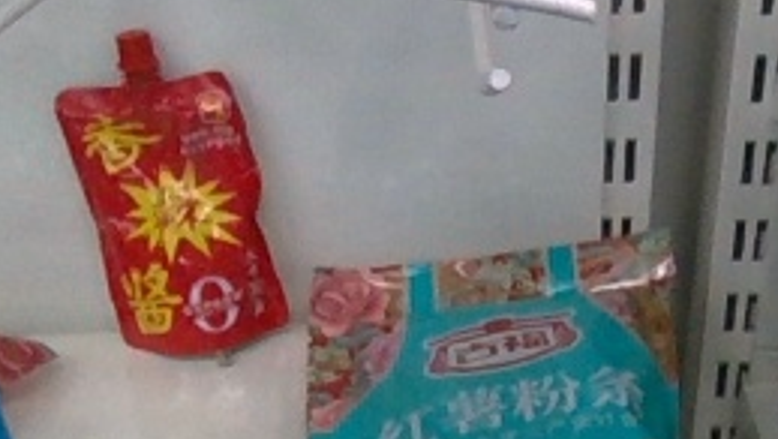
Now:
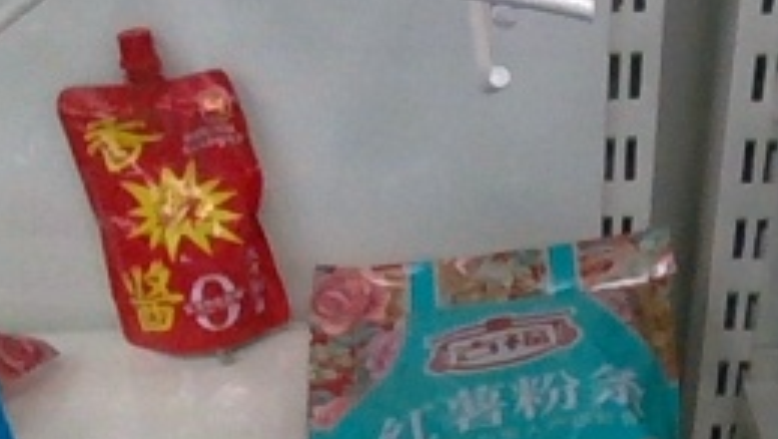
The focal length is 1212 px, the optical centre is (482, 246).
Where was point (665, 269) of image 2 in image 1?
[664, 270]
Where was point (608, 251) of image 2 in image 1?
[607, 252]
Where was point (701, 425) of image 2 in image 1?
[700, 427]
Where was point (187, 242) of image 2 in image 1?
[186, 243]
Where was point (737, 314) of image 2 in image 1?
[737, 315]
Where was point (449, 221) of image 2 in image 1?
[448, 222]
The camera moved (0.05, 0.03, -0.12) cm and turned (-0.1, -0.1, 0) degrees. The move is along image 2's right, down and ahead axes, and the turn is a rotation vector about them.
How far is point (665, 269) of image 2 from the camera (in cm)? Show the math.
Same point in image 1: (664, 270)
Lens distortion: small
Corrected for the turn = (664, 270) rotated by (0.1, 0.1, 0) degrees = (666, 268)
Parallax in x = 666 - 665 = 1 px, too small to triangulate
Depth by eye ~ 66.4 cm
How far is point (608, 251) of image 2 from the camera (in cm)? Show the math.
Same point in image 1: (607, 252)
Lens distortion: small
Corrected for the turn = (607, 252) rotated by (0.1, 0.1, 0) degrees = (609, 250)
Parallax in x = 609 - 608 = 1 px, too small to triangulate
Depth by eye ~ 66.9 cm
